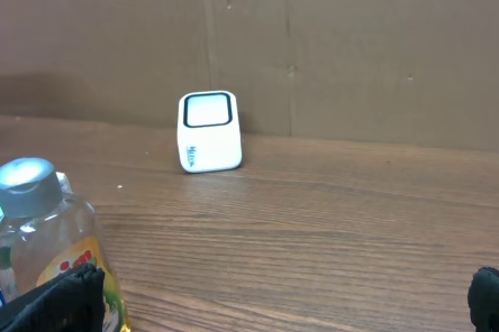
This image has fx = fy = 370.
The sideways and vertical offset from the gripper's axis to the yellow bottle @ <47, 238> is 149mm left and 66mm down.
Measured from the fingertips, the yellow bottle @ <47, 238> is 192mm away.
